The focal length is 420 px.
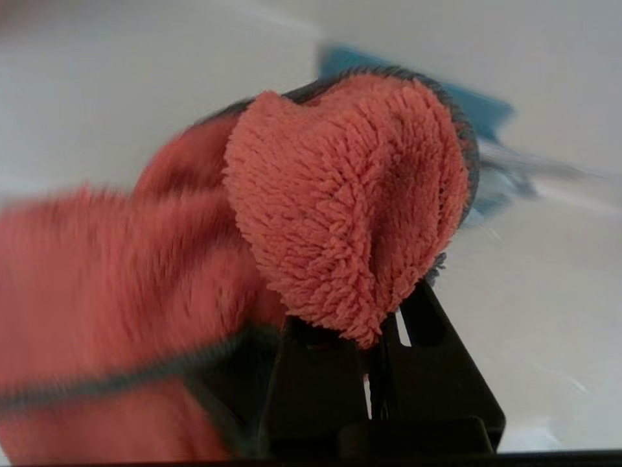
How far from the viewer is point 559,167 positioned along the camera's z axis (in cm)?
24.2

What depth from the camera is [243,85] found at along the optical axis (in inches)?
7.38

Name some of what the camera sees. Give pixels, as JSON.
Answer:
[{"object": "fluffy towel", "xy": [345, 194]}]

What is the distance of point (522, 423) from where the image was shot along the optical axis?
0.695 ft

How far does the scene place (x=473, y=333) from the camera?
225 mm
